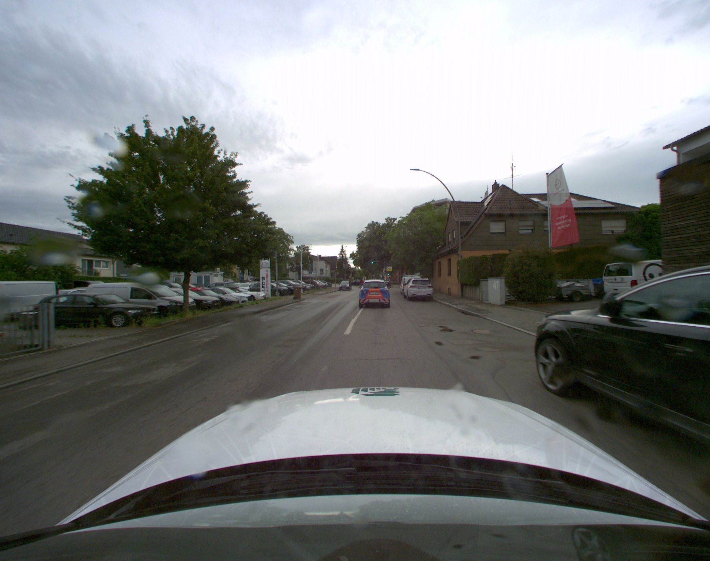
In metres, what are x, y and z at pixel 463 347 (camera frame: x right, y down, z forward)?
(2.45, 1.48, 6.34)

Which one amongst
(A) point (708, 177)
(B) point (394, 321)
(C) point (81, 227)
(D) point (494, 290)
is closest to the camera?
(A) point (708, 177)

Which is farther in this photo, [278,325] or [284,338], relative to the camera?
[278,325]

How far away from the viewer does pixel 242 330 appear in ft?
32.5

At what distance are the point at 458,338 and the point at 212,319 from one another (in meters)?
9.99

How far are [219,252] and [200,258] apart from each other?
123cm

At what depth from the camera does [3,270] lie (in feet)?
80.7

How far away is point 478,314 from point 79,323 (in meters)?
15.8

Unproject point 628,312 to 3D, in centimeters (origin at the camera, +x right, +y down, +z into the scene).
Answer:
(282, 33, 281)

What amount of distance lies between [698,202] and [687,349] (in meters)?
6.20

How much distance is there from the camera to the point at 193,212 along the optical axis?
11.6 m

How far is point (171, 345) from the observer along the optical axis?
26.1 ft

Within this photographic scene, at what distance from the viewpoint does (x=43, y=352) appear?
23.7 ft

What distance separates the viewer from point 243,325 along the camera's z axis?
36.4ft

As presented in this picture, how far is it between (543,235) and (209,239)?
22.7m

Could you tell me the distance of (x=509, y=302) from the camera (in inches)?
593

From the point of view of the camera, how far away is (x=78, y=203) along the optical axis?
473 inches

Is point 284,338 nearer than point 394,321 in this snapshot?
Yes

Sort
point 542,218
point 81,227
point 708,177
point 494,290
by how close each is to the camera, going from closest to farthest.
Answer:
point 708,177, point 81,227, point 494,290, point 542,218

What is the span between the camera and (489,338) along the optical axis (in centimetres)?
726

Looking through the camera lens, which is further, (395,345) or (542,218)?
(542,218)

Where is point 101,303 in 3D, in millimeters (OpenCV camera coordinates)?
(-9910, 909, 12022)

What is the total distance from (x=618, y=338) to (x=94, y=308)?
1566 centimetres
